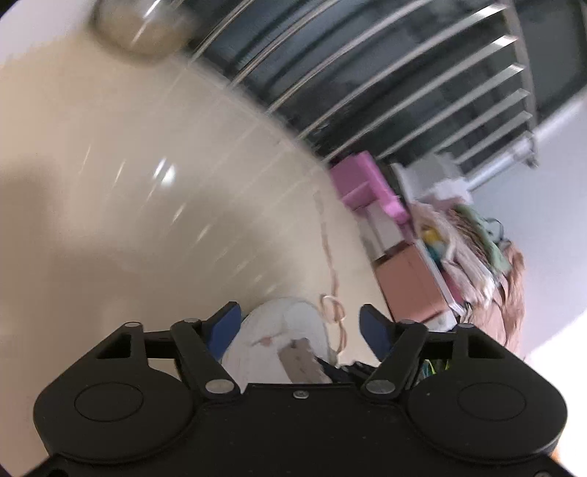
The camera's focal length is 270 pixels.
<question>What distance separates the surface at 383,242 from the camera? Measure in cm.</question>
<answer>74.8 centimeters</answer>
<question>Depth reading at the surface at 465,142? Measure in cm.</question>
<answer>90.2 centimeters</answer>
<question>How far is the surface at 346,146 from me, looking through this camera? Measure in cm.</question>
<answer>83.5 centimeters</answer>
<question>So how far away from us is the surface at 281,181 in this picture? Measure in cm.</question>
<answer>53.6 centimeters</answer>
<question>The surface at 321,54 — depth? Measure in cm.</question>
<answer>59.7 centimeters</answer>
